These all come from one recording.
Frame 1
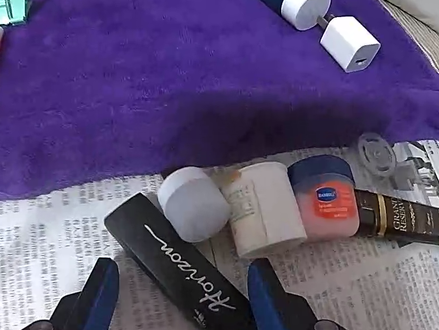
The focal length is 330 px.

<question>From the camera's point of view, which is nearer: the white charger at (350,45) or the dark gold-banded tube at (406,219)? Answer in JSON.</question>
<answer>{"estimate": "dark gold-banded tube"}</answer>
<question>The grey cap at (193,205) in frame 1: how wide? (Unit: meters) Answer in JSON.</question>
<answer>{"estimate_m": 0.023}</answer>
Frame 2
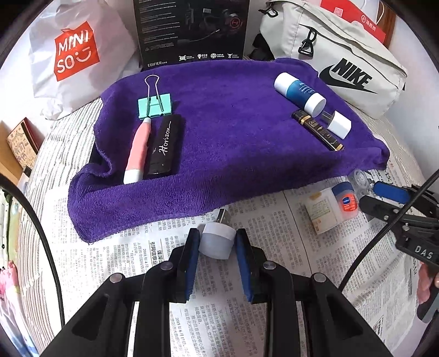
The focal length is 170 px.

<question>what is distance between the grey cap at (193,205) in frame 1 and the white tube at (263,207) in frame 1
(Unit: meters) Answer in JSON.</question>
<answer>{"estimate_m": 0.026}</answer>
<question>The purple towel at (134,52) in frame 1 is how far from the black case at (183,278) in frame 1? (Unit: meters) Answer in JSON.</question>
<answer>{"estimate_m": 0.127}</answer>
